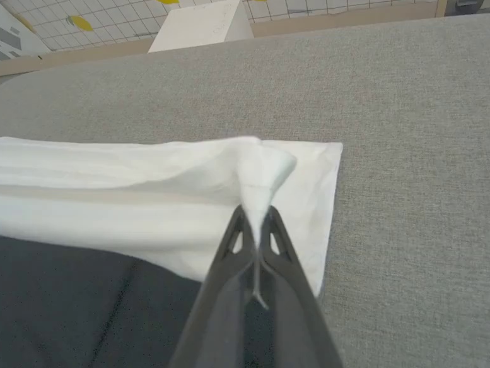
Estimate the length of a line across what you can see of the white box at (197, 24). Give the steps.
Actual size ≈ 24.2 cm
Edge pixels: (159, 30), (246, 18)
Size in the image = sqrt((246 - 159)^2 + (30 - 18)^2) = 88 px
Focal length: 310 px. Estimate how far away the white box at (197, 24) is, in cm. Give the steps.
Depth = focal length * actual size / size in the image = 310 * 24.2 / 88 = 85.2 cm
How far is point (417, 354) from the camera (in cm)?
14.8
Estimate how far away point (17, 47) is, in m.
1.186
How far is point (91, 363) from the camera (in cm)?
19.3
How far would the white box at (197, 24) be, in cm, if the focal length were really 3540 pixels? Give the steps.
Depth = focal length * actual size / size in the image = 3540 * 24.2 / 88 = 973.5 cm
